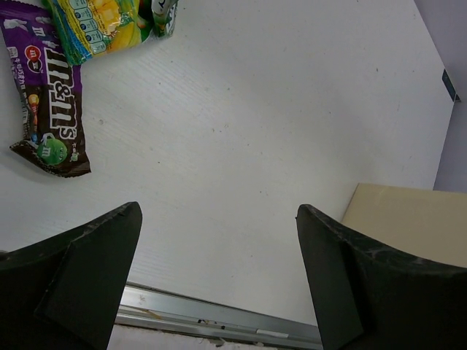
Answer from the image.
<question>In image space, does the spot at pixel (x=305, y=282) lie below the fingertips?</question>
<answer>yes</answer>
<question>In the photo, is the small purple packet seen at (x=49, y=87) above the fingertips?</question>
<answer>yes</answer>
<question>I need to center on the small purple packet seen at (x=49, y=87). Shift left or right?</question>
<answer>left</answer>
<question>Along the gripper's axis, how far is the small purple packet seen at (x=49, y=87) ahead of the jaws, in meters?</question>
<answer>roughly 0.11 meters</answer>
